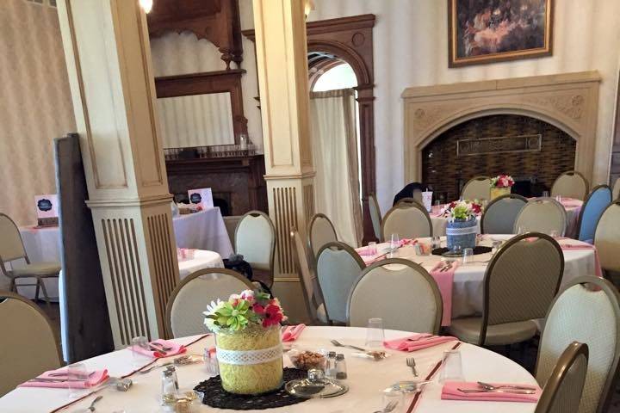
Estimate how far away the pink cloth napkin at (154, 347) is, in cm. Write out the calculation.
Opposite edges: (130, 348), (186, 349)
Real size ≈ 20.5 cm
Size in pixels = √((186 - 130)² + (349 - 348)²) = 56 px
Focal length ≈ 430 px
Distance = focal length × real size / size in pixels = 430 × 20.5 / 56 = 157.4 cm
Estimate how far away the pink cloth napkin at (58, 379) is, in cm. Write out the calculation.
Opposite edges: (28, 380), (106, 380)
Real size ≈ 25.2 cm
Size in pixels = 106 - 28 = 78 px
Distance = focal length × real size / size in pixels = 430 × 25.2 / 78 = 138.9 cm
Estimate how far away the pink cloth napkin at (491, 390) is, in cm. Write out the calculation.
Opposite edges: (441, 390), (540, 393)
Real size ≈ 26.4 cm
Size in pixels = √((540 - 441)² + (393 - 390)²) = 99 px
Distance = focal length × real size / size in pixels = 430 × 26.4 / 99 = 114.7 cm
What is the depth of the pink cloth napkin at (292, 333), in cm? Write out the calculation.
Opposite edges: (282, 331), (305, 327)
Real size ≈ 9.0 cm
Size in pixels = √((305 - 282)² + (331 - 327)²) = 23 px
Distance = focal length × real size / size in pixels = 430 × 9.0 / 23 = 168.3 cm
